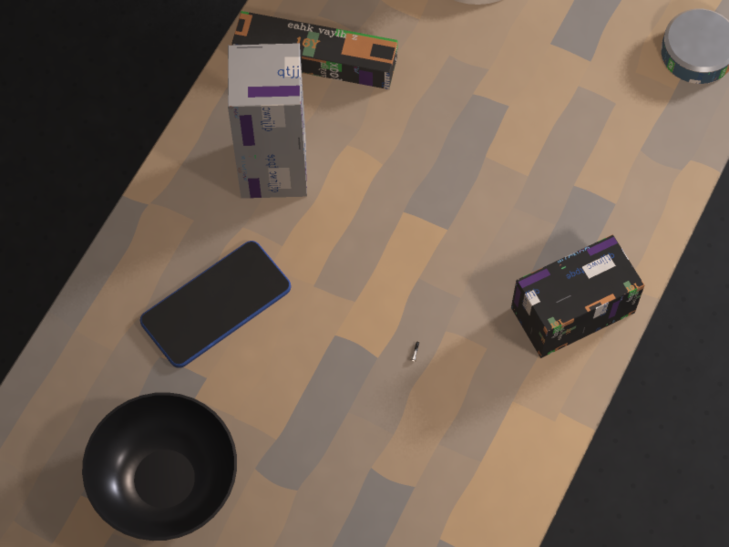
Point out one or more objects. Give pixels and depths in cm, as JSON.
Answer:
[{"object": "box", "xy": [577, 295], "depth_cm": 182.4}, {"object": "can", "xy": [697, 46], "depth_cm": 199.6}]

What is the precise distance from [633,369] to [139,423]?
94.7cm

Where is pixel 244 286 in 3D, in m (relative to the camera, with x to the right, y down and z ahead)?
(-0.130, 0.014, 1.902)

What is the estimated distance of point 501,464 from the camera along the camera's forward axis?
1827 millimetres

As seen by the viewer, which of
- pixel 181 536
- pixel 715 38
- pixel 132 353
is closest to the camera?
pixel 181 536

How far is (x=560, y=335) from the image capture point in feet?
6.03

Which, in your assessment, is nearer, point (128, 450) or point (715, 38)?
point (128, 450)

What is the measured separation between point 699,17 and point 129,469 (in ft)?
2.70

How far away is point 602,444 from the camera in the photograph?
2.49 metres

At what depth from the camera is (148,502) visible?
1.81 meters

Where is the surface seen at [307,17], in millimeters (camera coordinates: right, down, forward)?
(-67, -300, 2053)

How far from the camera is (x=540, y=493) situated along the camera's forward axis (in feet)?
5.95

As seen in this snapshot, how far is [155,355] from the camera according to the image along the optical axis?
1878 mm

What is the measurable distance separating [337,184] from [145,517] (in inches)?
17.07

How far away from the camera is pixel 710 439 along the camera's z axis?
2.49 metres

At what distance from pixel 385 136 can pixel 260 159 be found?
18.1cm

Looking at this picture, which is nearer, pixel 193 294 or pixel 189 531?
pixel 189 531

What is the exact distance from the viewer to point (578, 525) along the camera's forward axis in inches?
96.14
